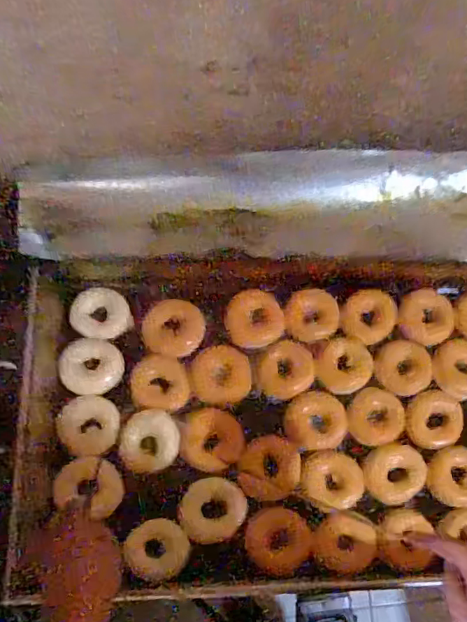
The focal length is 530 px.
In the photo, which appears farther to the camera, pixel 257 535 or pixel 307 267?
pixel 307 267

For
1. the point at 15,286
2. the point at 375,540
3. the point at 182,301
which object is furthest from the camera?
the point at 182,301

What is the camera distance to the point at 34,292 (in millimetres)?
824

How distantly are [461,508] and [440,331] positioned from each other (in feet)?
0.941

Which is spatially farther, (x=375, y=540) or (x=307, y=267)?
(x=307, y=267)

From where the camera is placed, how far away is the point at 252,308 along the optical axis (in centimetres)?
87.3

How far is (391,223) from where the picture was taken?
2.754 feet

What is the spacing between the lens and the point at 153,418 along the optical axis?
2.680ft

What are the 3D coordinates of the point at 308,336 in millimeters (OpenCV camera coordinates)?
(123, 46, 863)

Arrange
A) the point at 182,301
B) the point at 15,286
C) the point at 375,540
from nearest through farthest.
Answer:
the point at 375,540
the point at 15,286
the point at 182,301

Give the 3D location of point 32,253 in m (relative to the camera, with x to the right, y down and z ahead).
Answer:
(-0.279, -0.070, 0.823)

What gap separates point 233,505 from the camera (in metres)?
0.763

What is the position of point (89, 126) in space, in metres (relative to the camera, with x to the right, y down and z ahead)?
(-0.187, -0.234, 0.807)

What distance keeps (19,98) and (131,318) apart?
0.313m

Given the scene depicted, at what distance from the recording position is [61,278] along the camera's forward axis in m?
0.848

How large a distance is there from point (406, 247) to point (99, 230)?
1.522 ft

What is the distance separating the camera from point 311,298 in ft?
2.854

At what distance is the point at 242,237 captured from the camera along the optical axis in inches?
34.10

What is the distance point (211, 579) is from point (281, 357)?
356 mm

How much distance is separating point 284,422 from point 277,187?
1.150ft

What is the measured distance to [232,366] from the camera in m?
0.851

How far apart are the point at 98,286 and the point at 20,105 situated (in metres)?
0.245

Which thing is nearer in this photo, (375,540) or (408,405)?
(375,540)
